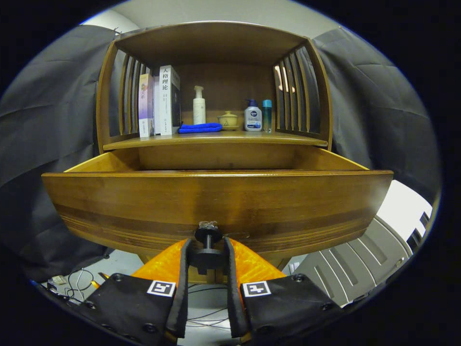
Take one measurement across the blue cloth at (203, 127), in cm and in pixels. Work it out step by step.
Physical size ≈ 13.7 cm
Edges: (178, 129), (222, 126)
Size in pixels = √((222 - 178)² + (129 - 126)²) = 44 px
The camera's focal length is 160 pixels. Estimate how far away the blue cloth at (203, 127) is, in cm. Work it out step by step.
Distance from the camera = focal length · physical size / size in pixels = 160 · 13.7 / 44 = 49.8 cm
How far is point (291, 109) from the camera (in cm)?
43.1
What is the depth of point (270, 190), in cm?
13.8
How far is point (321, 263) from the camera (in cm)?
43.1
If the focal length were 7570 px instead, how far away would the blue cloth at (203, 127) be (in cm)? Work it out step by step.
Distance from the camera = focal length · physical size / size in pixels = 7570 · 13.7 / 44 = 2357.0 cm
